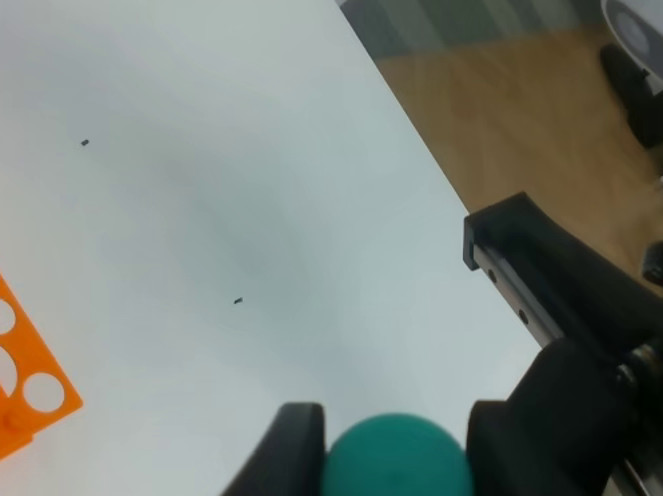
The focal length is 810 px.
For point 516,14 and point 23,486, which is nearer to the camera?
point 23,486

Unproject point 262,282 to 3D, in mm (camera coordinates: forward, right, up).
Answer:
(511, -44, -21)

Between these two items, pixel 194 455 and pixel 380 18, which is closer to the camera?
pixel 194 455

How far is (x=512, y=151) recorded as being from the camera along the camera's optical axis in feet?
10.752

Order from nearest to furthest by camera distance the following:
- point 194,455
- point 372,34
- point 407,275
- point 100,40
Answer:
point 194,455, point 100,40, point 407,275, point 372,34

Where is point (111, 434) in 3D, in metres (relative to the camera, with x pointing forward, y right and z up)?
(0.391, -0.104, -0.088)

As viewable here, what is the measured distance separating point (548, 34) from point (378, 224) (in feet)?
12.949

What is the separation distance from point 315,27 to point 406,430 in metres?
0.630

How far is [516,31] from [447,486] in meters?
4.078

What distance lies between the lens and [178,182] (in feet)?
1.649

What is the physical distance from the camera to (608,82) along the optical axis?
4.598m

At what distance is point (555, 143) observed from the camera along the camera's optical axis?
143.07 inches

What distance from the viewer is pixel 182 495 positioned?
1.315ft

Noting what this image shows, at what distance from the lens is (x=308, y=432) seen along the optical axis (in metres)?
0.108

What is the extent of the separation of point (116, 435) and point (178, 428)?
3.5 cm

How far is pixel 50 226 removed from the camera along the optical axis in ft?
1.390

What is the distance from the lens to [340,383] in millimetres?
514

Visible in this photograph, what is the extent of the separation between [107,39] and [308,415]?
1.490ft

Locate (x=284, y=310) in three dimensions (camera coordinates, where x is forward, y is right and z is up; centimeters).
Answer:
(51.2, -2.9, -3.9)

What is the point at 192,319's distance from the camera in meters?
0.458

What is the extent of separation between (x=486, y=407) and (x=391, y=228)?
52.7 centimetres

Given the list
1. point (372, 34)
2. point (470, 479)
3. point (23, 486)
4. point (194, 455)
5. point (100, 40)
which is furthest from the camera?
point (372, 34)

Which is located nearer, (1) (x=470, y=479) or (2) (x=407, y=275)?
(1) (x=470, y=479)
